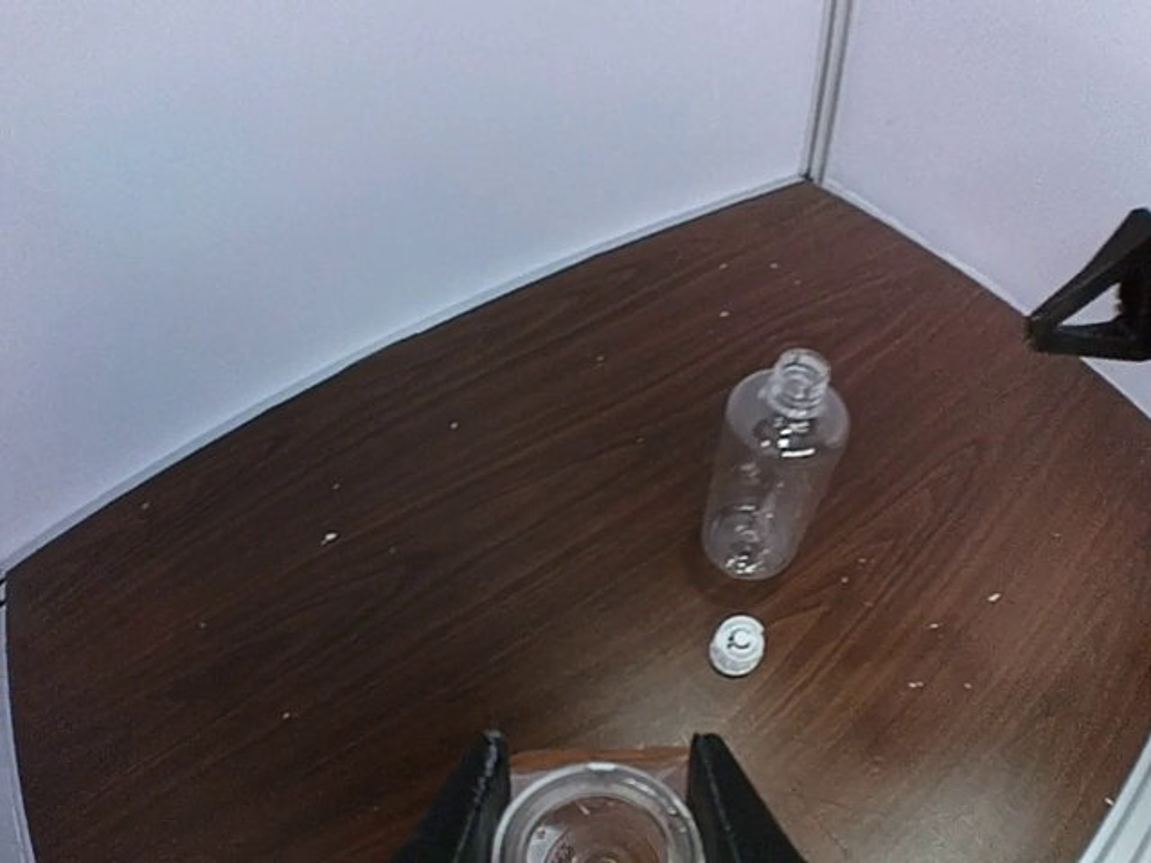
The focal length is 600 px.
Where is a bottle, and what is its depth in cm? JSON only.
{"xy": [785, 421], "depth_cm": 29.6}
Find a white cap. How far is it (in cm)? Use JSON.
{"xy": [738, 642], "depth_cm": 34.7}
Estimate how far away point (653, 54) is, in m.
0.541
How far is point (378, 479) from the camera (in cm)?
46.6
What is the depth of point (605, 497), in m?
0.448
